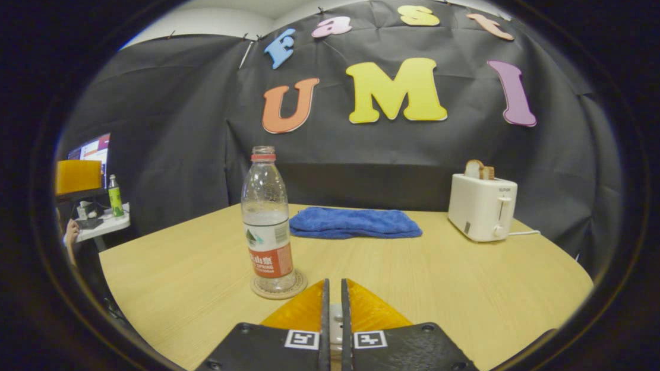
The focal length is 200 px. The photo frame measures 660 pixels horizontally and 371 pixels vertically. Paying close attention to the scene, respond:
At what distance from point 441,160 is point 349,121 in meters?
0.341

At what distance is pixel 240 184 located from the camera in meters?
0.889

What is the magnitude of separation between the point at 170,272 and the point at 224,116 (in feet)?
2.912

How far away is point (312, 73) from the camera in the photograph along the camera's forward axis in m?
0.707

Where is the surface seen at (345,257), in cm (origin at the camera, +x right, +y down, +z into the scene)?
(2.9, 15.1, 34.0)

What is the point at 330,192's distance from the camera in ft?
2.420

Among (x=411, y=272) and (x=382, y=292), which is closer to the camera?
(x=382, y=292)

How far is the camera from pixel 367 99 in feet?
2.003

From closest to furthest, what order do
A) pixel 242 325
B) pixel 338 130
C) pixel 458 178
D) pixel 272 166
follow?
pixel 242 325
pixel 272 166
pixel 458 178
pixel 338 130

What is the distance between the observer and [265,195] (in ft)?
0.678

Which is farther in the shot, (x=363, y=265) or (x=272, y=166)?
(x=363, y=265)

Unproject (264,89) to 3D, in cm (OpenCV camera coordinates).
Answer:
(-31.6, -54.7, 82.0)

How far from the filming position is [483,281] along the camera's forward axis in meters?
0.200

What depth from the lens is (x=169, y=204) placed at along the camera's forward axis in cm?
83.0

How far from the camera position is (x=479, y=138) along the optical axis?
1.463ft

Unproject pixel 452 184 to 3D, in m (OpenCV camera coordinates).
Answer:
(0.354, -0.014, 0.490)

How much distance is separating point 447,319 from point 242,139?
0.983 meters

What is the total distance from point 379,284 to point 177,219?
3.640 ft

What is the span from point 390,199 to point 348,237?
0.273 meters

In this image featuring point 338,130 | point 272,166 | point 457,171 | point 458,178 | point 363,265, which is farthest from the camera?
point 338,130

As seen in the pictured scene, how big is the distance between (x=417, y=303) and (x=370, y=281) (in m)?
0.085

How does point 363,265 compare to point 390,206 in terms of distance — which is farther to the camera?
point 390,206

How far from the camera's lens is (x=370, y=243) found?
1.302 ft
